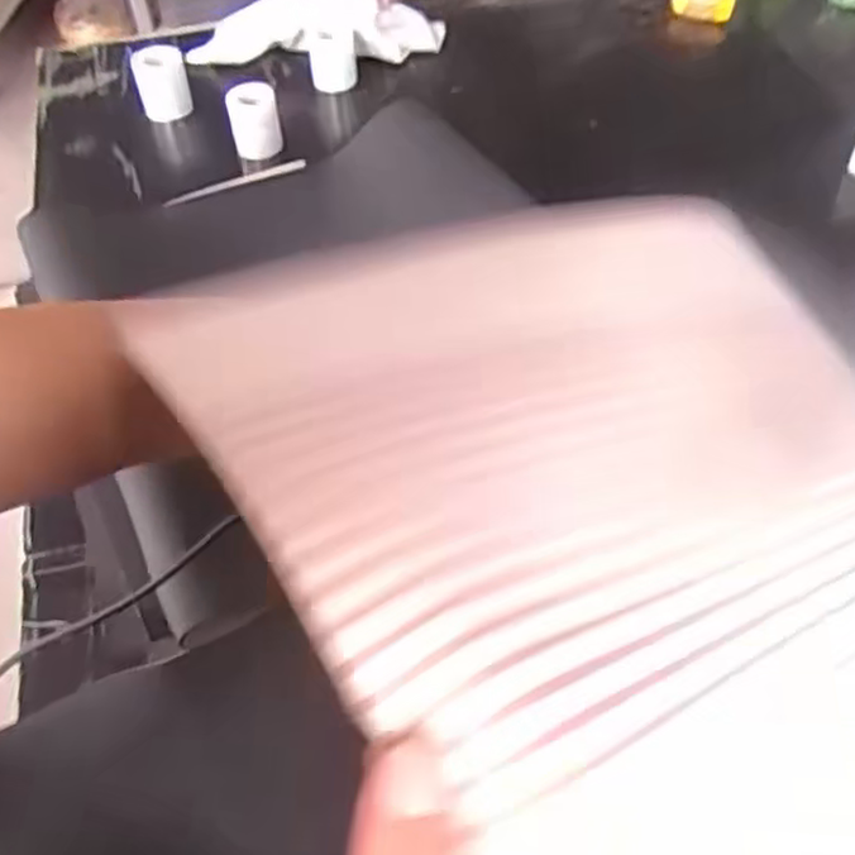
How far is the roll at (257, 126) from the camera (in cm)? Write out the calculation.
Edge pixels: (247, 82), (261, 161)
True size ≈ 9.3 cm
Size in pixels = sqrt((261 - 247)^2 + (161 - 82)^2) = 80 px
Focal length ≈ 840 px
Depth = focal length * true size / size in pixels = 840 * 9.3 / 80 = 97.7 cm
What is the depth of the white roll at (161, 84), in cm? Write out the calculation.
Edge pixels: (152, 45), (172, 122)
True size ≈ 9.8 cm
Size in pixels = sqrt((172 - 152)^2 + (122 - 45)^2) = 80 px
Depth = focal length * true size / size in pixels = 840 * 9.8 / 80 = 102.9 cm
